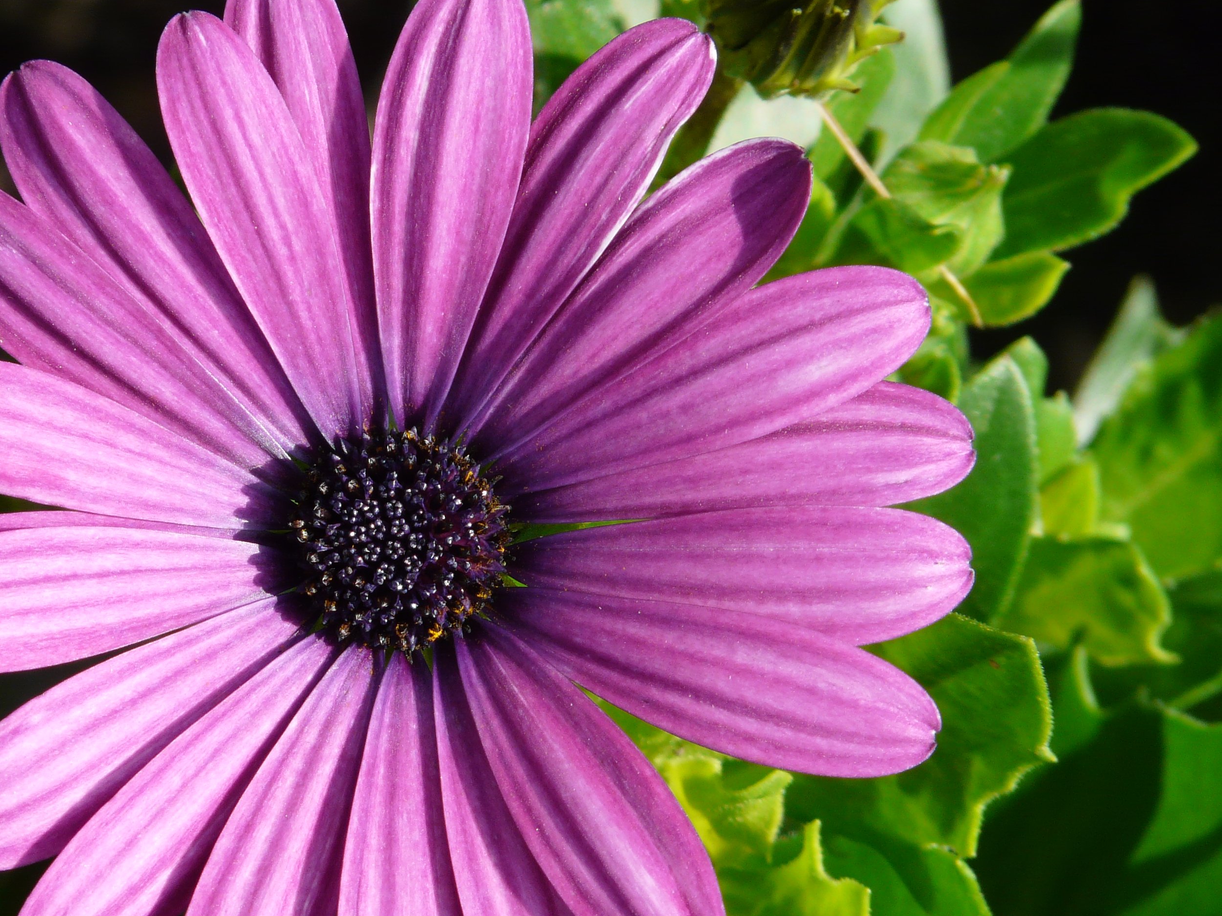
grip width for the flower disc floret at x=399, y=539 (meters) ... 0.013
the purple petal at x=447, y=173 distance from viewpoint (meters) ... 0.109
